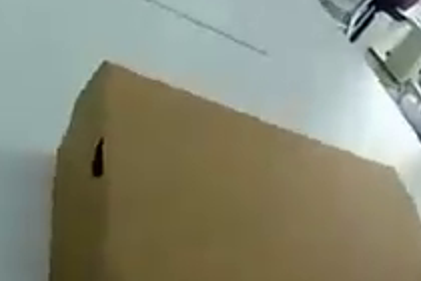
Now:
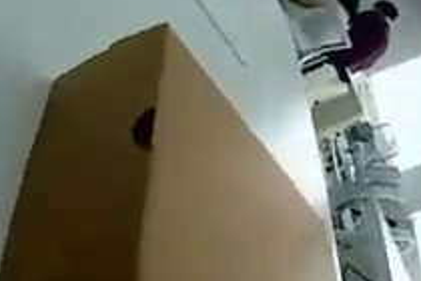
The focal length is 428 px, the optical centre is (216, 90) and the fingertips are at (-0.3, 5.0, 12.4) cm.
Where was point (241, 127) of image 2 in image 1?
[235, 117]
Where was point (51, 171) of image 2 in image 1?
[60, 227]
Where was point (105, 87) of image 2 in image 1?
[79, 135]
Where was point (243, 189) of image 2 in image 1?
[252, 174]
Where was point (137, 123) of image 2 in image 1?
[94, 158]
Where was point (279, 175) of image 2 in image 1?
[305, 145]
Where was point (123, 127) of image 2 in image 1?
[88, 165]
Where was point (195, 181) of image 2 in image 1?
[176, 187]
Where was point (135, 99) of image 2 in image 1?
[93, 137]
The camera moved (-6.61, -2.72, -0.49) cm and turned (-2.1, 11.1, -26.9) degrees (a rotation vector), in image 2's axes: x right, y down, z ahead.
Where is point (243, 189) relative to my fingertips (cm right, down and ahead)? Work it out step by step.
Same point in image 1: (252, 174)
Lens distortion: small
With the camera's turn undone = (252, 174) rotated by (2.1, -11.1, 26.9) degrees = (133, 147)
Parallax in x = 133 - 243 = -110 px
Pixels from centre = 133 - 216 = -83 px
Depth = (focal length * move right - pixels from centre * move ahead) / parallax = (428 * (-6.61) - (-83) * (-0.49)) / (-110) = (-2829.08 - 40.67) / (-110) = -2869.75 / (-110) = 26.1 cm
Right of the camera ~ 1.7 cm
Down from the camera ~ 6.2 cm
From the fingertips = (right, down, depth) - fingertips = (1.7, 6.2, 26.1) - (-0.3, 5.0, 12.4) = (2.0, 1.2, 13.7) cm
Is that point where the fingertips would close? no
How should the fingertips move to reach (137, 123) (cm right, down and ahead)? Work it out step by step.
Same point in image 1: (94, 158)
Lens distortion: small
With the camera's turn undone = (94, 158) rotated by (2.1, -11.1, 26.9) degrees = (-15, 60)
Parallax in x = -15 - 137 = -152 px
Pixels from centre = -15 - 216 = -231 px
Depth = (focal length * move right - pixels from centre * move ahead) / parallax = (428 * (-6.61) - (-231) * (-0.49)) / (-152) = (-2829.08 - 113.19) / (-152) = -2942.27 / (-152) = 19.4 cm
Right of the camera = (x - centre x) * depth / focal length = (137 - 216) * 19.4 / 428 = -3.6 cm
Down from the camera = (y - centre y) * depth / focal length = (123 - 90) * 19.4 / 428 = 1.5 cm
From the fingertips = (right, down, depth) - fingertips = (-3.6, 1.5, 19.4) - (-0.3, 5.0, 12.4) = (-3.3, -3.5, 7.0) cm
Is that point where the fingertips would close? no
